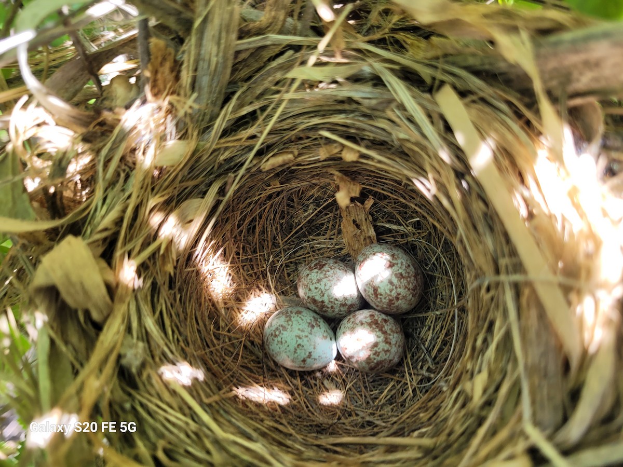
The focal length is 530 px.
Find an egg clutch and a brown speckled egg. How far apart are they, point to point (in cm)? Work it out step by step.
Egg clutch: pixel (349, 305), depth ~ 19.1 cm
Brown speckled egg: pixel (299, 339), depth ~ 17.5 cm
Gap in the image plane ~ 2.0 cm
Depth gap = 19.1 - 17.5 = 1.6 cm
Total distance = sqrt(gap in the image plane**2 + depth gap**2) = sqrt(2.0**2 + 1.6**2) = 2.6 cm
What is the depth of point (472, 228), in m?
0.15
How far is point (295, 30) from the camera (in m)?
0.15
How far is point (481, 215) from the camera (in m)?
0.14
